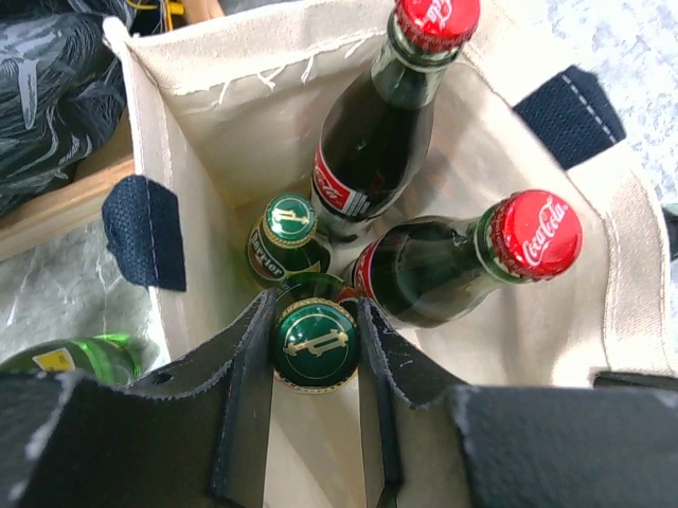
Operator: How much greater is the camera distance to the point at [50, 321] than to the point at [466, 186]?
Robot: About 4.2 inches.
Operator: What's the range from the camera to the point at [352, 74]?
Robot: About 8.2 inches.
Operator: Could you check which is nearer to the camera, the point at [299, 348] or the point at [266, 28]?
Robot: The point at [299, 348].
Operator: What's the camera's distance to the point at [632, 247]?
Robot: About 6.5 inches.
